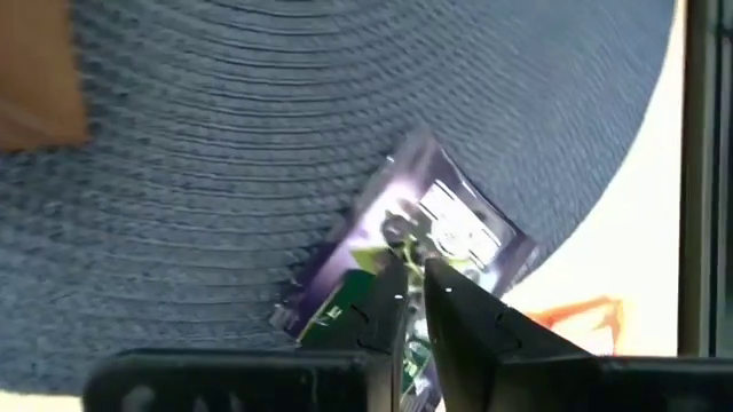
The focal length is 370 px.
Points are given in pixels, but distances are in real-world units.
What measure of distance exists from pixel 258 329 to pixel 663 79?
21.7 centimetres

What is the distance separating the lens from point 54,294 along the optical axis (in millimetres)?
90

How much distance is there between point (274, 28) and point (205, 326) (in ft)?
0.291

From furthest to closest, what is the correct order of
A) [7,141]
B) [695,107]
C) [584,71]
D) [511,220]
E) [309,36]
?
[695,107] > [584,71] > [511,220] > [309,36] > [7,141]

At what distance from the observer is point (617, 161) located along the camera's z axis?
16.7cm

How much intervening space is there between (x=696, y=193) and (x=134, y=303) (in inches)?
9.67

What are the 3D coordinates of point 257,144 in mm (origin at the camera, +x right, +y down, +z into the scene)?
(-33, -19, 108)

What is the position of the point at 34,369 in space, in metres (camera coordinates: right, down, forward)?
(-0.081, 0.039, 0.089)

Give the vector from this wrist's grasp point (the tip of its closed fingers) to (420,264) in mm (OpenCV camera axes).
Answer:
(6, -2, 8)

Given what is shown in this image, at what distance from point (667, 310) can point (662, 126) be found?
91 mm

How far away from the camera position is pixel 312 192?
0.110m

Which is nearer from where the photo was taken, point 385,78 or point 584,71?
point 385,78

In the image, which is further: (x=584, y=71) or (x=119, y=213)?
(x=584, y=71)

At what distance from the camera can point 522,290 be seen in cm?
14.2

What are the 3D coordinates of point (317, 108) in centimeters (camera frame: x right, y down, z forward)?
(-1.6, -3.1, 11.3)

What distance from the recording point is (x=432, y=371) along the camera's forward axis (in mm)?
121

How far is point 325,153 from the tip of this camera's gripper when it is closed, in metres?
0.043

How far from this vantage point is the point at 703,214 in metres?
0.184

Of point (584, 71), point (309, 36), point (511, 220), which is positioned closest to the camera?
point (309, 36)

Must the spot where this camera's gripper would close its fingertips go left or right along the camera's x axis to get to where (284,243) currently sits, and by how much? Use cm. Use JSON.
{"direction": "left", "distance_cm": 3.5}

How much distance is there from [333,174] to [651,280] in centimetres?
16.5

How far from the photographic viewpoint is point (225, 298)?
10.4 cm

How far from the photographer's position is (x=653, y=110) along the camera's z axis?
178 millimetres

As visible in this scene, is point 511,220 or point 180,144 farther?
point 511,220

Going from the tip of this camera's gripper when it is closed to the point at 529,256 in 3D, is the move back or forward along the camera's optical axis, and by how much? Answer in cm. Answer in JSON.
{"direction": "forward", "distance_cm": 3.2}

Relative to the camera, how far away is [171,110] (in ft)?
0.326

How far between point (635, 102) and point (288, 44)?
0.528 ft
